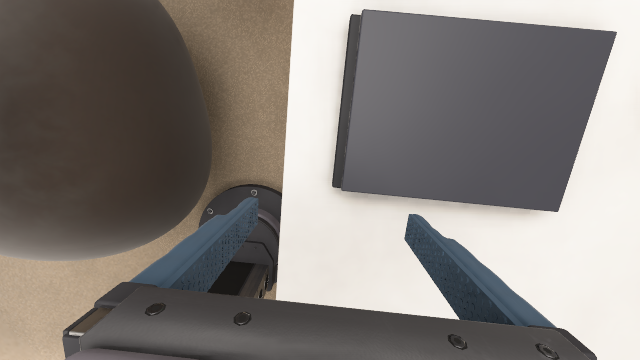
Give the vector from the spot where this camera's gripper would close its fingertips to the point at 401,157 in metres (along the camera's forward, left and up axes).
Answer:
(0.046, -0.076, 0.058)

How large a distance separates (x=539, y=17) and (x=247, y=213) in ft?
1.134

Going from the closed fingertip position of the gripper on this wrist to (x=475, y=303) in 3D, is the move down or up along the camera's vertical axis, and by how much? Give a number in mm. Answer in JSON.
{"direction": "down", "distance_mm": 23}

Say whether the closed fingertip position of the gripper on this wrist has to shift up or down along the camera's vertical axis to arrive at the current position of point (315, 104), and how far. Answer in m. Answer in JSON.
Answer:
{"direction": "up", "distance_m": 0.119}

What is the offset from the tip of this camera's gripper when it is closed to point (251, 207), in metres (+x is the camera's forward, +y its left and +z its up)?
(-0.020, 0.064, 0.012)

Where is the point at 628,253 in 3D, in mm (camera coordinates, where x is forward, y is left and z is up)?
(293, -383, -91)

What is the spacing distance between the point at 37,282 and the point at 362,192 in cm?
180.0

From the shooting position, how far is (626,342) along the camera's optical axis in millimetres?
320

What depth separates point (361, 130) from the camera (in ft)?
0.810

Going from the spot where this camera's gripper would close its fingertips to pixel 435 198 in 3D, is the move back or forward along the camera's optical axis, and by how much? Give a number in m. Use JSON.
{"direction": "forward", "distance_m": 0.054}

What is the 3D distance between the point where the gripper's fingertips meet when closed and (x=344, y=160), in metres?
0.077

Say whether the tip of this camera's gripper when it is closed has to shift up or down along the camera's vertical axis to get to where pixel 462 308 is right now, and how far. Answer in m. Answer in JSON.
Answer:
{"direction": "down", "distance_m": 0.031}

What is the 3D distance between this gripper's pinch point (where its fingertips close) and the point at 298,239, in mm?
114

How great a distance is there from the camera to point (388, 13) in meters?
0.223

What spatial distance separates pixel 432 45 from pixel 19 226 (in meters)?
0.756

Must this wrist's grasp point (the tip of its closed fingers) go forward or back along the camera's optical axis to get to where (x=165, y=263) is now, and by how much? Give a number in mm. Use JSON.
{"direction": "back", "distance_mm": 104}

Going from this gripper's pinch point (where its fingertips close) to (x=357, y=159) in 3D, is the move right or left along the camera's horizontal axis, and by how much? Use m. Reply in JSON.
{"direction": "right", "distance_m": 0.030}

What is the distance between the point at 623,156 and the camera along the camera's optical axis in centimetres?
26.9

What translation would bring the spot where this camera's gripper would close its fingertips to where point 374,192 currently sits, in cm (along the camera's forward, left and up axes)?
(5.5, -5.0, 2.0)

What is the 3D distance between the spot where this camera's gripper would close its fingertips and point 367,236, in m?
0.113
